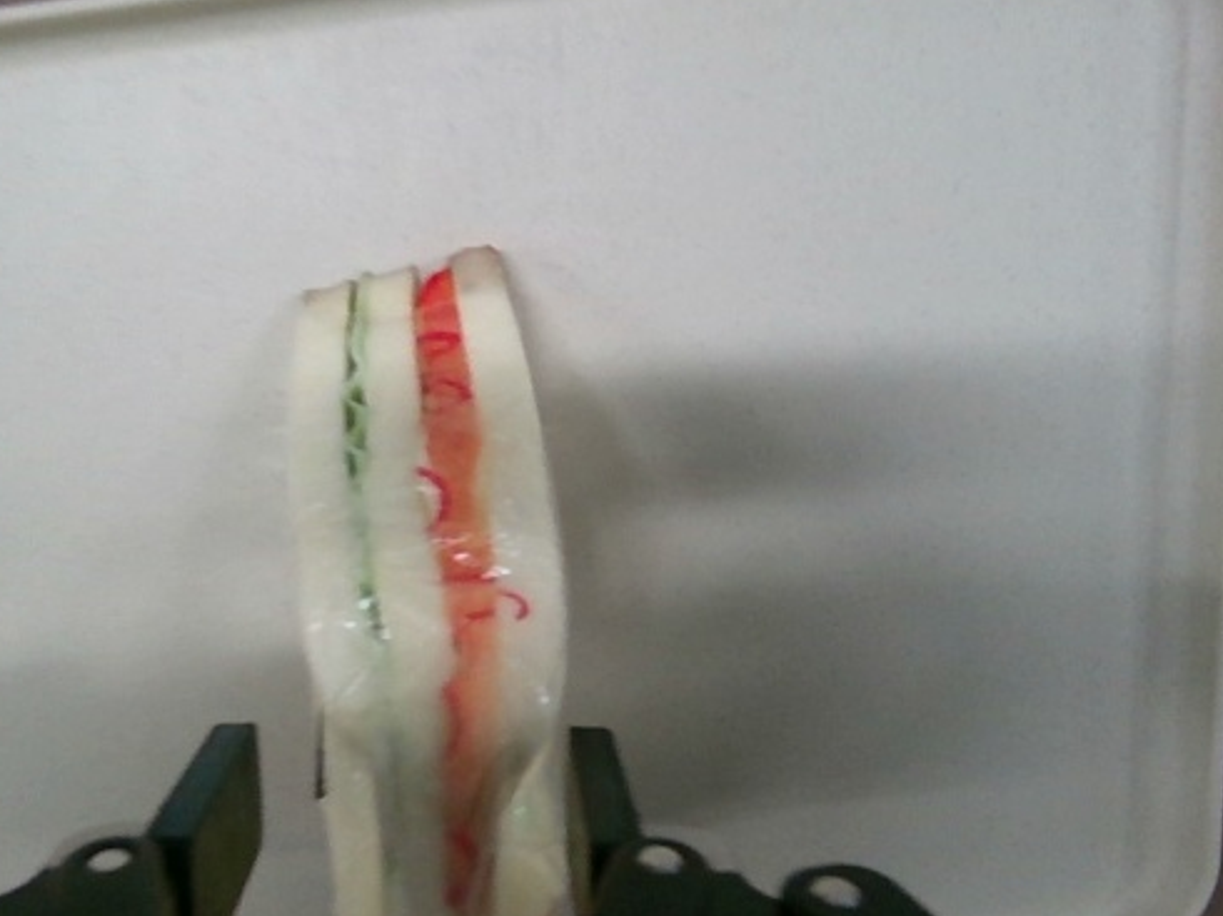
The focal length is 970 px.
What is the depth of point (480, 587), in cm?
16.0
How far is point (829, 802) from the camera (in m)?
0.253
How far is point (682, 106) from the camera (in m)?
0.214
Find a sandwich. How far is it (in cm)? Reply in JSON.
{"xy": [425, 597], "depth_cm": 16.0}
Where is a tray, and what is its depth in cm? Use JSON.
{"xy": [882, 223], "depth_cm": 21.9}
